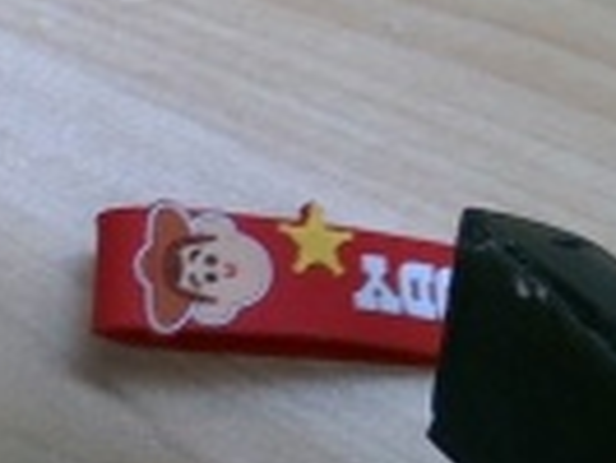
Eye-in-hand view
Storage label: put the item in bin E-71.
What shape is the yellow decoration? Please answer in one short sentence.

The yellow decoration is shaped like a star.

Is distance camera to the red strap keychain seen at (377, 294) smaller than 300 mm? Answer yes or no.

Yes

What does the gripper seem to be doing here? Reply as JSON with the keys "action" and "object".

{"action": "reaching for or gripping", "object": "red strap with a cartoon face"}

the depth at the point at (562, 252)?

95 mm

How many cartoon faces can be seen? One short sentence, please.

There is one cartoon face.

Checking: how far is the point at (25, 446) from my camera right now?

130 mm

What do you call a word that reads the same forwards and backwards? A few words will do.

A palindrome

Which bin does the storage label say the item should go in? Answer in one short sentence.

The item should go in bin E-71.

